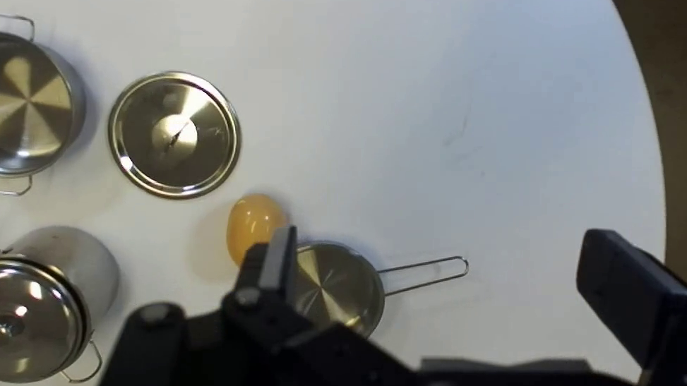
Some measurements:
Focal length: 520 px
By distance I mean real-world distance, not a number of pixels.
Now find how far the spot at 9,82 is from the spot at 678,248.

Approx. 146.5 centimetres

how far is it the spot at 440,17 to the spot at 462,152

Approx. 10.3 centimetres

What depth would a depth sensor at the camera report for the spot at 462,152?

Approx. 40.7 centimetres

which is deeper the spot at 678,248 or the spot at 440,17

The spot at 678,248

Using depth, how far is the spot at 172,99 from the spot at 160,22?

Approx. 5.6 centimetres

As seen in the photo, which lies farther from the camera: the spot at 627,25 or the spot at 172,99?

The spot at 627,25

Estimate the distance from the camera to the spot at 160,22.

Approx. 37.6 centimetres

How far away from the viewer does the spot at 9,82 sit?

Approx. 37.5 centimetres

